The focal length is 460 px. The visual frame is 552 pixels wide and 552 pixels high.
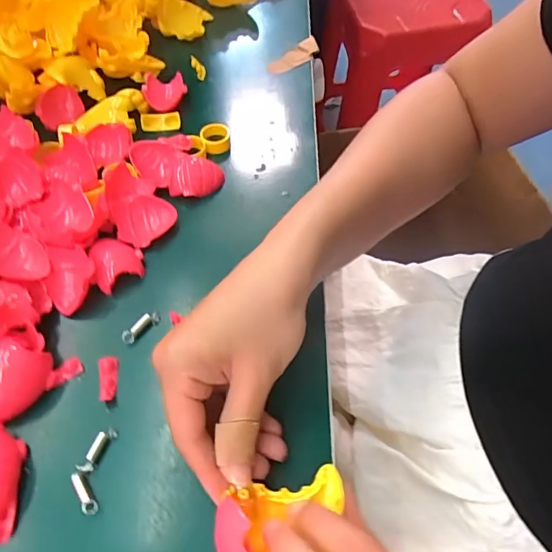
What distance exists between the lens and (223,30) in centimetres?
49.9

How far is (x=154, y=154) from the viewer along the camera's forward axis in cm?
36.7

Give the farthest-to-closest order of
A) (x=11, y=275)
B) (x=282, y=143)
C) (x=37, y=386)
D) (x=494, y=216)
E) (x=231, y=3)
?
(x=494, y=216), (x=231, y=3), (x=282, y=143), (x=11, y=275), (x=37, y=386)

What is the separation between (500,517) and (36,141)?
42.8 cm

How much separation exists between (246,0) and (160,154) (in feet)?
0.85

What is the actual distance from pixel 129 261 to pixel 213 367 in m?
0.13

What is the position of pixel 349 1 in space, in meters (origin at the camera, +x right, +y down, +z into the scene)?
(0.181, -0.697, 1.210)

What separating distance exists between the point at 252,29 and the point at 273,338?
43.3 cm

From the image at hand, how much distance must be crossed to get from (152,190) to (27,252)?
0.10m

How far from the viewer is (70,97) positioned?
39.3cm

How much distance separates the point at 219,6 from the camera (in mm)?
515

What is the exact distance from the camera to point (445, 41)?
40.84 inches

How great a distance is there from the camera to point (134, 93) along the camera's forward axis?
1.328 ft

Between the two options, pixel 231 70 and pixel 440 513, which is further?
pixel 231 70

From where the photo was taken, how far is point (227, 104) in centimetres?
43.4

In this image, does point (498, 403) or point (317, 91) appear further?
point (317, 91)

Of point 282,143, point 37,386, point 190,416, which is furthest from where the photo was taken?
point 282,143

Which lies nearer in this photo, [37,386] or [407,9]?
[37,386]

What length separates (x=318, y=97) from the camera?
1.677 ft

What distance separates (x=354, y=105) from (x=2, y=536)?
4.787 feet

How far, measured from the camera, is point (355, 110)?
1.47 meters

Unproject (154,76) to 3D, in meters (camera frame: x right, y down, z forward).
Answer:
(-0.114, -0.184, 0.426)

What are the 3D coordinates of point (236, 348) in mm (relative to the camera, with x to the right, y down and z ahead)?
(-19, 34, 208)
